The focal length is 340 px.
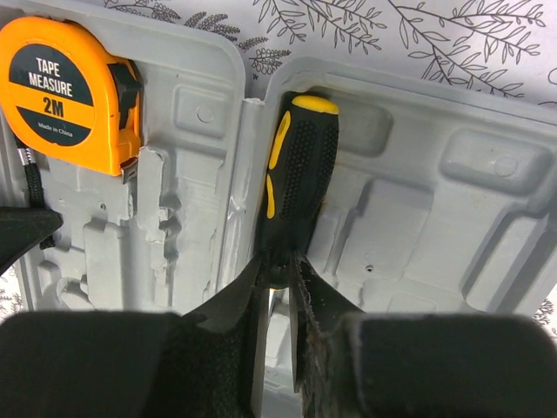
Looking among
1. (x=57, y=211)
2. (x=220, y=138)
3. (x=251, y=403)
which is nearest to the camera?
(x=251, y=403)

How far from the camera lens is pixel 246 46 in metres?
0.14

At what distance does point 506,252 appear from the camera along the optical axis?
0.14 meters

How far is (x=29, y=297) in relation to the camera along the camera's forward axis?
0.22 m

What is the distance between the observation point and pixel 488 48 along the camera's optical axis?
120mm

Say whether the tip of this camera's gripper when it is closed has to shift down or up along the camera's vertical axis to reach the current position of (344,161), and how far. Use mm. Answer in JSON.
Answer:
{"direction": "up", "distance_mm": 39}

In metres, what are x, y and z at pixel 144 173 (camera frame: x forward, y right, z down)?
(0.154, -0.062, -0.018)

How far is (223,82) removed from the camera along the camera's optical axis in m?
0.14

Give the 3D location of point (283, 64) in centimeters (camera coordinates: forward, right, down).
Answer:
(13.5, 0.1, -5.9)

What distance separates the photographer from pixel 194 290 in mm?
191

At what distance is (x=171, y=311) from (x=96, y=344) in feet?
0.60

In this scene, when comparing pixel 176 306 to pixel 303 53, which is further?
pixel 176 306

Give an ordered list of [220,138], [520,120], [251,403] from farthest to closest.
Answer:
[220,138] → [520,120] → [251,403]

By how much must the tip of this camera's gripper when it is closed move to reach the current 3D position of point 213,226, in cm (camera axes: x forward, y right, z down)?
(2.1, -3.3, -1.2)

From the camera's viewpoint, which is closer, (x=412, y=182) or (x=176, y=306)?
(x=412, y=182)

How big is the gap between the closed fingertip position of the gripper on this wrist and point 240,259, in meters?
0.02

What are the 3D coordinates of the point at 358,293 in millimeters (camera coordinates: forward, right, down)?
(159, 36, 37)

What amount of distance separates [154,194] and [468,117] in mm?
134

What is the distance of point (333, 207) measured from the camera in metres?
0.14

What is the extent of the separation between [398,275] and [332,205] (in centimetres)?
4.6

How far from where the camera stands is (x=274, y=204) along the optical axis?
0.13 meters

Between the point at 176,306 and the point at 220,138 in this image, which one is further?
the point at 176,306

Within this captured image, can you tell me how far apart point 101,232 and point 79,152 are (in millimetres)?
46

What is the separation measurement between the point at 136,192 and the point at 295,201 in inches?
3.31

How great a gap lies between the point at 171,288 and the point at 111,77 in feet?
0.38

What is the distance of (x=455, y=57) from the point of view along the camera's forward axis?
12.4 cm

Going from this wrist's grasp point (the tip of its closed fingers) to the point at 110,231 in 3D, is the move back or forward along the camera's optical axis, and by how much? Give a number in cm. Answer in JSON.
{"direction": "forward", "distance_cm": 2.3}
